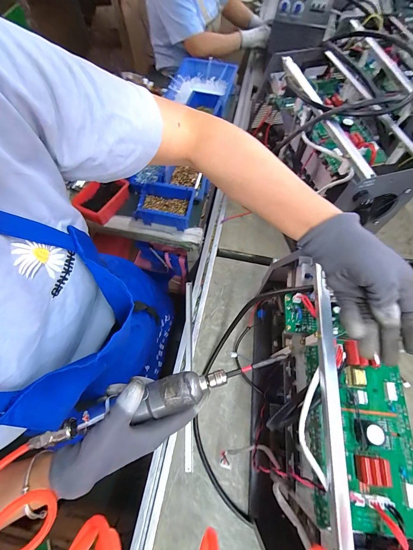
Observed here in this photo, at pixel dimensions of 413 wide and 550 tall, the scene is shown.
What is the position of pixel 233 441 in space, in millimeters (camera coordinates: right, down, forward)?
(58, 351, 540)

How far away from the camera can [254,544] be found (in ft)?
1.530

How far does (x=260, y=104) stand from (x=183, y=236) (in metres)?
0.457

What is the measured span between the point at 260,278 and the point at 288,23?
1010mm

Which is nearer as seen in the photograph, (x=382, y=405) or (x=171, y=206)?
(x=382, y=405)

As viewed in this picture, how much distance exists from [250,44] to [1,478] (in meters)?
1.509

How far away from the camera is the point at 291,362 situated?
454 mm

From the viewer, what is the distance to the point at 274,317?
2.049 feet

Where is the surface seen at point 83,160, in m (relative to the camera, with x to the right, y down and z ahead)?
(-0.109, -0.102, 0.227)

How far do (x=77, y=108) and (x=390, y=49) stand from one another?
2.815 ft

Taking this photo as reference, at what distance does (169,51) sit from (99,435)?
1439 mm

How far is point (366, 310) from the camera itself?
0.943 feet

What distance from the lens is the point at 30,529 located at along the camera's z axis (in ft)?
2.599

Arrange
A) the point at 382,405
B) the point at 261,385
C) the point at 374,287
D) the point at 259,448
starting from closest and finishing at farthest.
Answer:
the point at 374,287
the point at 382,405
the point at 259,448
the point at 261,385

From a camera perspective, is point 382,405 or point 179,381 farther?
point 382,405

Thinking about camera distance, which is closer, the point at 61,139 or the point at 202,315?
the point at 61,139

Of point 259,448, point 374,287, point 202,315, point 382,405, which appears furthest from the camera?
point 202,315

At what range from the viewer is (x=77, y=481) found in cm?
27.0

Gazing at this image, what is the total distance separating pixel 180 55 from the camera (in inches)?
43.92

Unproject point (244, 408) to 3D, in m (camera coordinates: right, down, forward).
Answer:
(0.083, 0.295, 0.566)

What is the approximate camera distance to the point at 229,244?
73.9 centimetres

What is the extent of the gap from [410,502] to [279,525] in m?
0.283

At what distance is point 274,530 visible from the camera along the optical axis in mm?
464
